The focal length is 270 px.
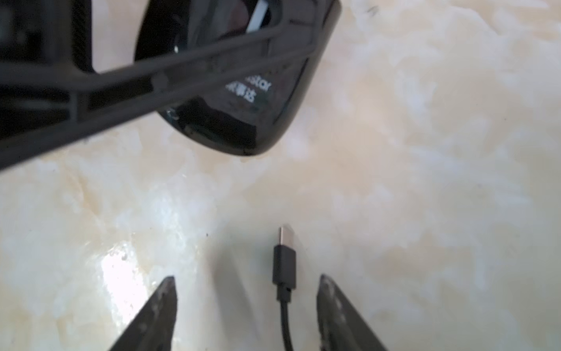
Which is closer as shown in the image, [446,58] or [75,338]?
[75,338]

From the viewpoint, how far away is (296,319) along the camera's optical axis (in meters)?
0.12

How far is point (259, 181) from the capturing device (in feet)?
0.41

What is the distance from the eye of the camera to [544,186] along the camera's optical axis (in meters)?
0.13

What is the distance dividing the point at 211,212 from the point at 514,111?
14.7 cm

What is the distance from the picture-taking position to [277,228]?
12.3 cm

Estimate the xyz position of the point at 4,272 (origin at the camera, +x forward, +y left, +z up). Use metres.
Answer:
(0.113, 0.129, -0.042)

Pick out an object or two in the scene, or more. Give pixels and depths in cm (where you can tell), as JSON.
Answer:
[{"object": "electric shaver", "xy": [246, 114]}, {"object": "worktop", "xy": [451, 122], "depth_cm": 13.3}, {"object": "USB-C plug", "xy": [285, 266], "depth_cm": 11.8}]

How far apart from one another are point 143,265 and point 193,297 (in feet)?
0.09

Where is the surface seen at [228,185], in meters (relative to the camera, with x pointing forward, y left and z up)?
(0.123, 0.025, -0.004)

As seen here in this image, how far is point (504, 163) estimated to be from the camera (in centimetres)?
13.3

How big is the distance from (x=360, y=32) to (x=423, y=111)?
4.7 centimetres

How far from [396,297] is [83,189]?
149 mm

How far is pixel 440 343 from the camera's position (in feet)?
0.41

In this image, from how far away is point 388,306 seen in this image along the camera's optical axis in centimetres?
12.4

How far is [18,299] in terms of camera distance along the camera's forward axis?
112mm
